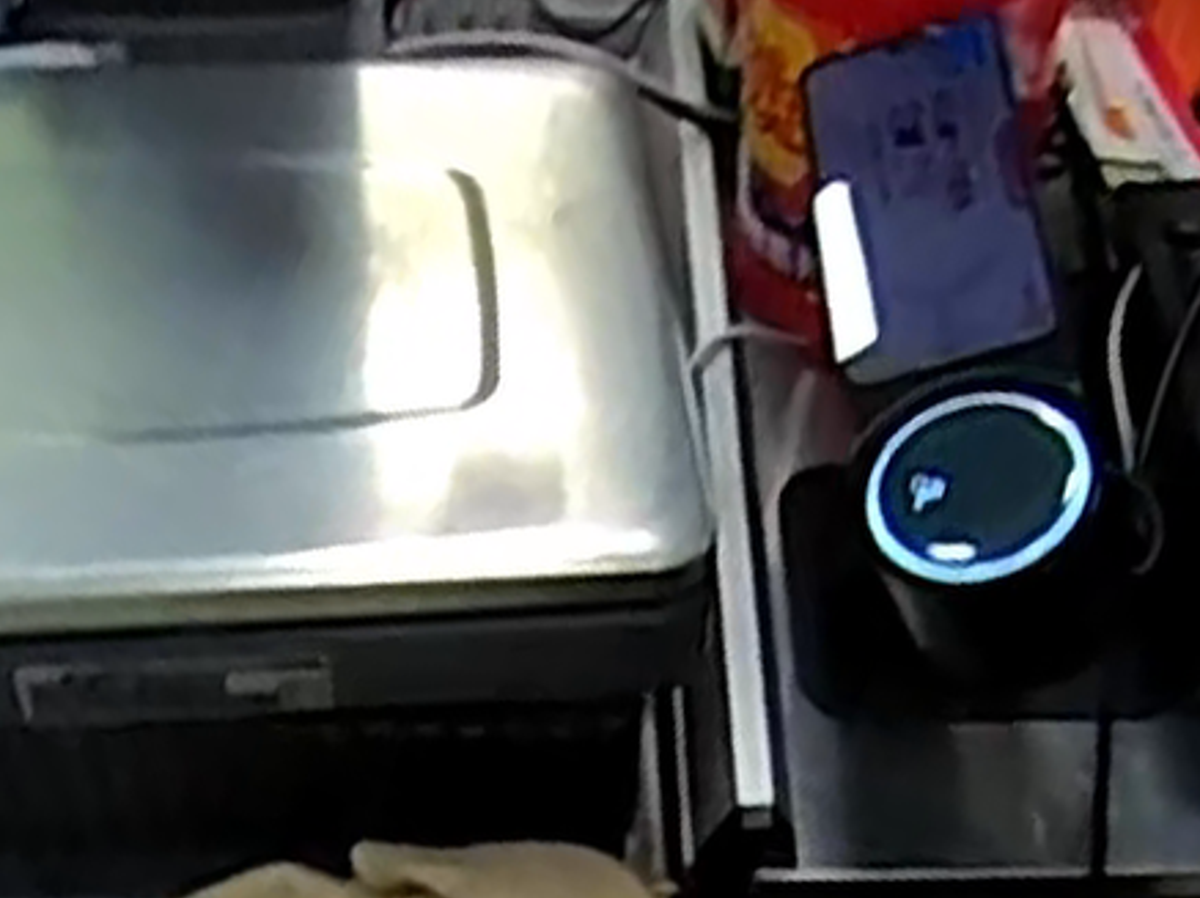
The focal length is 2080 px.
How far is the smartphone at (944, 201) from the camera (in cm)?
71.5
